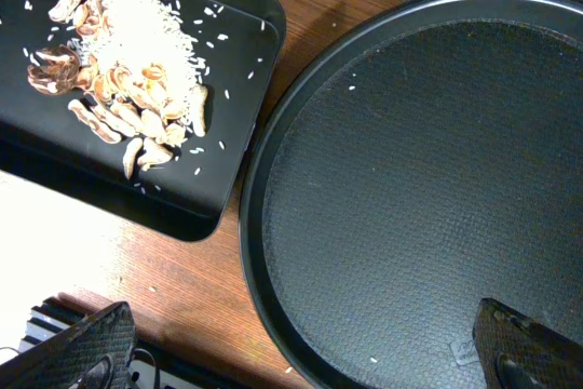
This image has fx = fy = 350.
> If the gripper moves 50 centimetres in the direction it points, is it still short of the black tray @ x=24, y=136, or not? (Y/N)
N
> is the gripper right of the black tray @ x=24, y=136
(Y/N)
Y
